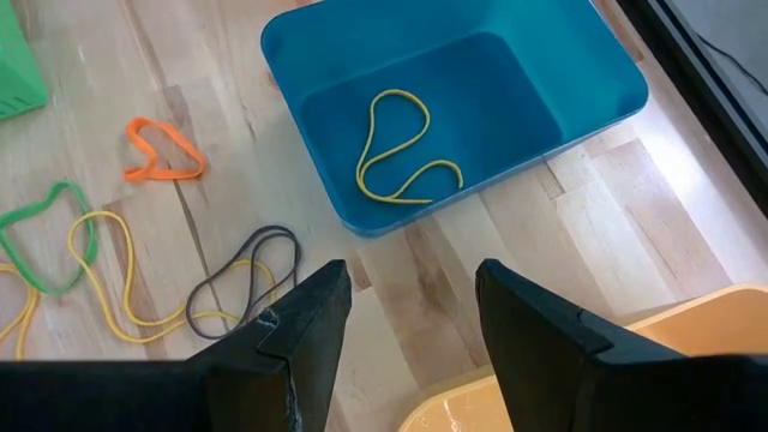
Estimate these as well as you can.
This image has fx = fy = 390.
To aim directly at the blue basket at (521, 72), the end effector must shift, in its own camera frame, up.
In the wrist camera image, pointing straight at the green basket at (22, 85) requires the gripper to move up.
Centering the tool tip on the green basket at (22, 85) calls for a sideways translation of 22 cm left.
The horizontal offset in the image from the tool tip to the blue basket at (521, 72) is 9 cm right.
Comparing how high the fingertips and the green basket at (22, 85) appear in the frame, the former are lower.
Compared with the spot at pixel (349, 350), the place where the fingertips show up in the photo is higher.
